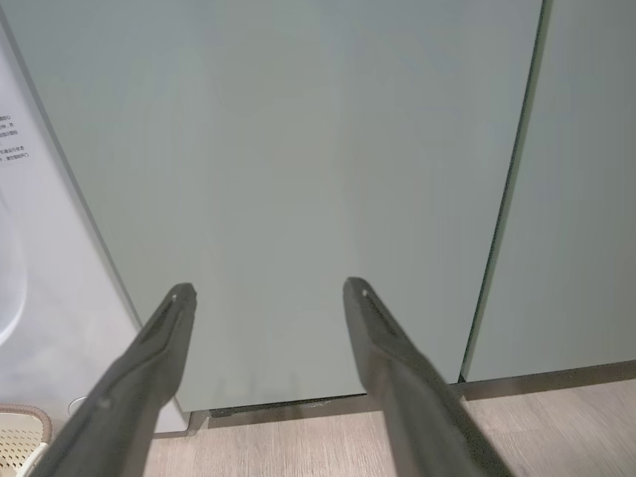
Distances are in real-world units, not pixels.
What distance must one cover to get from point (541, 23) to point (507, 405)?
1.867 ft

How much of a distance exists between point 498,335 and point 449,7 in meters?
0.418

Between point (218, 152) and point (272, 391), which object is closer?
point (218, 152)

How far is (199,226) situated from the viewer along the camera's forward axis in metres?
0.349

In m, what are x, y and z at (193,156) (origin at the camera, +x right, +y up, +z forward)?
(-0.113, 0.074, 0.311)

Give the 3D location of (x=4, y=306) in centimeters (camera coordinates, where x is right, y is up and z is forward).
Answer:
(-38.0, -8.3, 37.7)

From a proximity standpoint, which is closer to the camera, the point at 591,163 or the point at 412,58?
the point at 412,58

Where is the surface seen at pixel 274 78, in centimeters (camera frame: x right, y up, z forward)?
(-3.7, 13.1, 29.2)

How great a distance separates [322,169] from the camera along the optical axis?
342 millimetres

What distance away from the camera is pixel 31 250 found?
328 mm

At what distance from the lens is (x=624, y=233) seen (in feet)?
1.492

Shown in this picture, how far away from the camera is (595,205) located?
42.5 centimetres

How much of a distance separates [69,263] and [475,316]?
500mm

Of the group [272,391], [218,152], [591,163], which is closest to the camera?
[218,152]

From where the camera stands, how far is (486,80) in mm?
330

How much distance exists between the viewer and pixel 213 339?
1.428ft

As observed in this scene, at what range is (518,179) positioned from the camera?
39.0 centimetres

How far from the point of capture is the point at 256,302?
416mm

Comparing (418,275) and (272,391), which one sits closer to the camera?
(418,275)

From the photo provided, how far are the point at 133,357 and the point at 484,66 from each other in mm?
355

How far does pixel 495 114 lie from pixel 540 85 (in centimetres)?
4.4

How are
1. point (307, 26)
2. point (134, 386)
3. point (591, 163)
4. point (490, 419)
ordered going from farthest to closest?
point (490, 419) → point (591, 163) → point (307, 26) → point (134, 386)

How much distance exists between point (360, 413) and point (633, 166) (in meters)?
0.499
